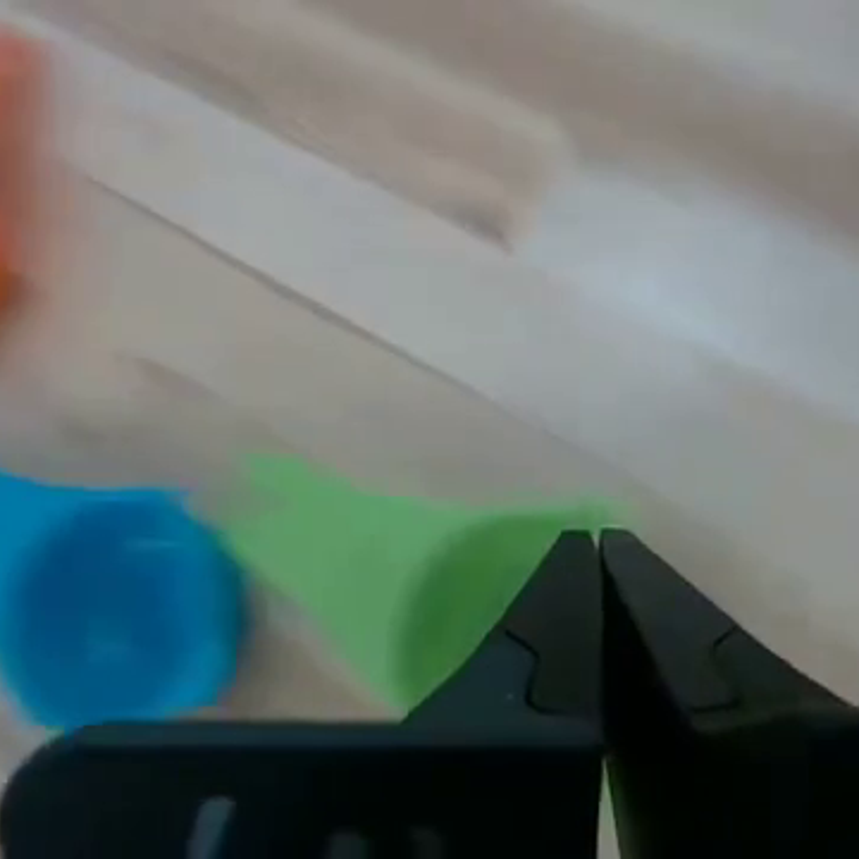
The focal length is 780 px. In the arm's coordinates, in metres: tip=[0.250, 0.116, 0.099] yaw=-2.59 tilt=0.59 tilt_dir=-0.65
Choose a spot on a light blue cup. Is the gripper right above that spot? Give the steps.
Light blue cup: at (91, 583)
Going straight down, the gripper lands at: (645, 571)
Offset right in the image ≈ -0.150 m
Offset up in the image ≈ -0.004 m
Image right, in the arm's axes = (cos(yaw), sin(yaw)) = (cos(-2.59), sin(-2.59)) = (-0.852, -0.524)
Image up, in the arm's axes = (-sin(yaw), cos(yaw)) = (0.524, -0.852)
Move = offset right × image right + offset up × image up = -0.150 × (-0.852, -0.524) + (-0.004) × (0.524, -0.852) = (0.126, 0.082) m
Target = tip + move = (0.250, 0.116) + (0.126, 0.082) = (0.376, 0.198) m
Length of the move = √(0.126² + 0.082²) = 0.150 m
Lined up (within 0.02 m)? 0.150 ≥ 0.02, so no
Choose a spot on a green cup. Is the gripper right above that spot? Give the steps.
Green cup: at (404, 571)
Going straight down, the gripper lands at: (645, 571)
Offset right in the image ≈ -0.068 m
Offset up in the image ≈ 0.000 m
Image right, in the arm's axes = (cos(yaw), sin(yaw)) = (cos(-2.59), sin(-2.59)) = (-0.852, -0.524)
Image up, in the arm's axes = (-sin(yaw), cos(yaw)) = (0.524, -0.852)
Move = offset right × image right + offset up × image up = -0.068 × (-0.852, -0.524) + 0.000 × (0.524, -0.852) = (0.058, 0.036) m
Target = tip + move = (0.250, 0.116) + (0.058, 0.036) = (0.308, 0.152) m
Length of the move = √(0.058² + 0.036²) = 0.068 m
Lined up (within 0.02 m)? 0.068 ≥ 0.02, so no
